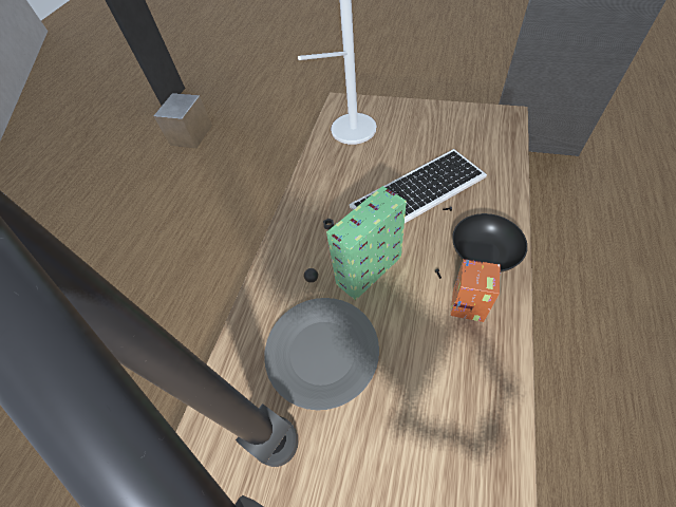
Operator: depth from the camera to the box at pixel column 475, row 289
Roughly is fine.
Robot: The box at pixel column 475, row 289 appears at a camera distance of 70 centimeters.
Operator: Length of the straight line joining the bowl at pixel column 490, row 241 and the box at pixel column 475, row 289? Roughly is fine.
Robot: The bowl at pixel column 490, row 241 and the box at pixel column 475, row 289 sit about 25 centimeters from each other.
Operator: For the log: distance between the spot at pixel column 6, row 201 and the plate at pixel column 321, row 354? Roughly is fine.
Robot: The plate at pixel column 321, row 354 lies at a distance from the spot at pixel column 6, row 201 of about 62 centimeters.
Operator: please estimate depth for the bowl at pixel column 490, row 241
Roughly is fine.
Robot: In camera coordinates, the bowl at pixel column 490, row 241 has a depth of 90 centimeters.
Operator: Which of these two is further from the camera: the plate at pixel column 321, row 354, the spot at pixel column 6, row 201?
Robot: Checking the plate at pixel column 321, row 354 against the spot at pixel column 6, row 201, the farther from the camera turns out to be the plate at pixel column 321, row 354.
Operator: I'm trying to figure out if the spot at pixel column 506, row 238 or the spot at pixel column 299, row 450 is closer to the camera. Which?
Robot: Measured from the camera, the closer of the spot at pixel column 506, row 238 and the spot at pixel column 299, row 450 is the spot at pixel column 299, row 450.
